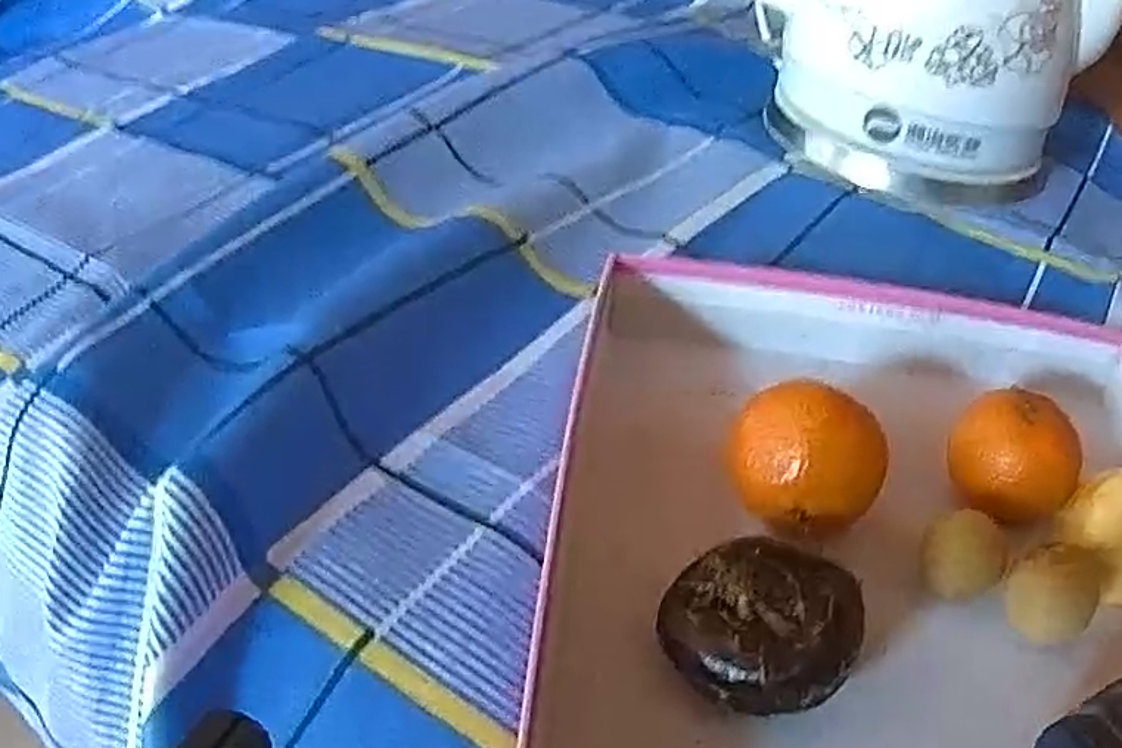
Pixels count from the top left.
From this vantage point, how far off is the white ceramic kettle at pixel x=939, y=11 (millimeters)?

About 359 millimeters

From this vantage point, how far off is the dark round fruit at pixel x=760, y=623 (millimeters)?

About 192 millimeters

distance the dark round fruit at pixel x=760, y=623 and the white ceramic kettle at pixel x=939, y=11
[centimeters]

About 30.7 centimeters

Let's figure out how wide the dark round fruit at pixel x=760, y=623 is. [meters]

About 0.044 meters

